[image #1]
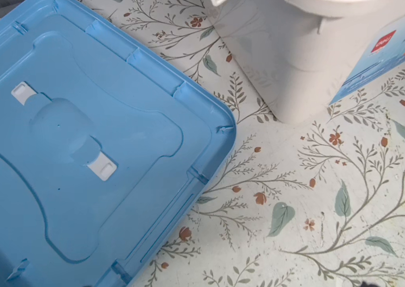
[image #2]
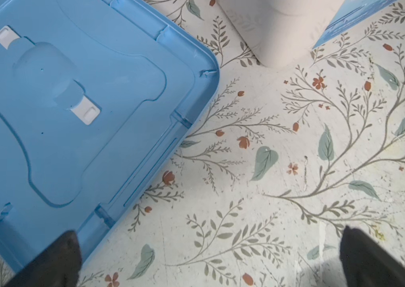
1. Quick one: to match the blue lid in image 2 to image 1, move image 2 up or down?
Down.
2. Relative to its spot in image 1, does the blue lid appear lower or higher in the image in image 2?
Higher.
